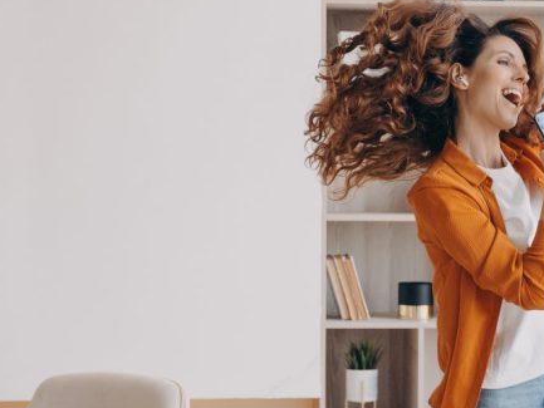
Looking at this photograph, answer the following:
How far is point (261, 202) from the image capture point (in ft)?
14.5

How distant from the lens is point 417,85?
2823mm

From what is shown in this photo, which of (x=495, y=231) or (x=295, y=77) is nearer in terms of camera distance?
(x=495, y=231)

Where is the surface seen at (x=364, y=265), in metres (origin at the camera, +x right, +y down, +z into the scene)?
(0.31, 0.20, 4.80)

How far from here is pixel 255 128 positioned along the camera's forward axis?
4.41 meters

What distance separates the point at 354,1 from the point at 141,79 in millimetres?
698

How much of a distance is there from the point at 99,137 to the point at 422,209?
185 centimetres

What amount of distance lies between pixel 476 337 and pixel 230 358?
1.77 m

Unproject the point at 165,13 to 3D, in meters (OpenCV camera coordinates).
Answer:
(-0.31, -0.56, 4.41)

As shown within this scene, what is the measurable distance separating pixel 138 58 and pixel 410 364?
4.32 feet

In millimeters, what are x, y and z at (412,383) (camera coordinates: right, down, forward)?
(448, 572, 4618)

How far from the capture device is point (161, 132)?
174 inches

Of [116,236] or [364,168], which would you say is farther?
[116,236]

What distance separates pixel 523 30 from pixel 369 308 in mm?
2074

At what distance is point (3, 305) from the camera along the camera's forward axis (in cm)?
442

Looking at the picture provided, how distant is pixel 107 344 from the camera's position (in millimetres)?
4432

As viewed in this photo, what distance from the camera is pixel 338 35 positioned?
4.76 meters

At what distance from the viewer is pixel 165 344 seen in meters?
4.43

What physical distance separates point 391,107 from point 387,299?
6.76ft

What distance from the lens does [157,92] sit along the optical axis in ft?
14.5

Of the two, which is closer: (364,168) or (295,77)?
(364,168)
